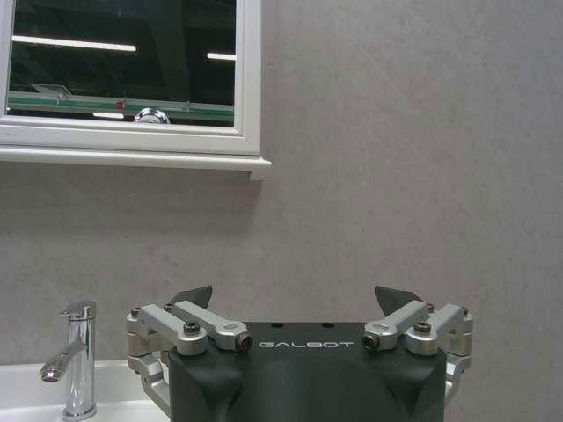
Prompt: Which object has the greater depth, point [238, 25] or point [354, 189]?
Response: Point [354, 189]

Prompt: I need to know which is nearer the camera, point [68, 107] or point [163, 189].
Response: Point [68, 107]

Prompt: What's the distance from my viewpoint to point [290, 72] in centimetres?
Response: Approx. 75.7 centimetres

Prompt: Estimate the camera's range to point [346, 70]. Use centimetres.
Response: Approx. 77.9 centimetres

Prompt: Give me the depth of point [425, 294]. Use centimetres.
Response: Approx. 76.3 centimetres

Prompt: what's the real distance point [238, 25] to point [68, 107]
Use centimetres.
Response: Approx. 34.6 centimetres

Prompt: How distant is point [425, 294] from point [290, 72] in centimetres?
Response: Approx. 57.6 centimetres

